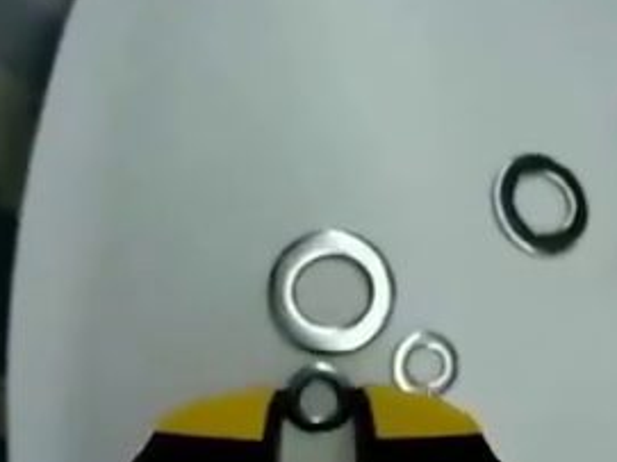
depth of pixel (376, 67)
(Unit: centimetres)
16.6 cm
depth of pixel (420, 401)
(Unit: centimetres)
9.8 cm
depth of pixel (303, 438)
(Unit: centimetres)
12.6 cm
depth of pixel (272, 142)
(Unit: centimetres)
15.6 cm
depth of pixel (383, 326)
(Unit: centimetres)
13.5 cm
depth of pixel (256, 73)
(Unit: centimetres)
16.5 cm
